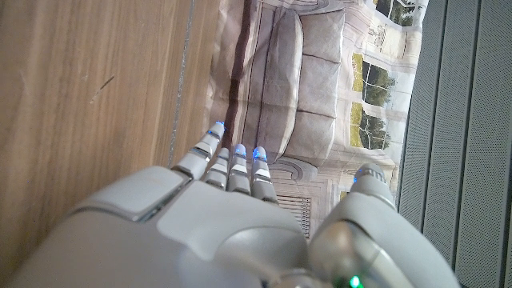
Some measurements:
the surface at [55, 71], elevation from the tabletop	0.0cm
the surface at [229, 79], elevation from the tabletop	6.9cm
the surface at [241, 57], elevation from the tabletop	9.8cm
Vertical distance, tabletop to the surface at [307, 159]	37.9cm
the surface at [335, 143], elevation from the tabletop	45.9cm
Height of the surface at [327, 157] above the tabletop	44.7cm
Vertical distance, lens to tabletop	12.9cm
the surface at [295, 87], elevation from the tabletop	29.2cm
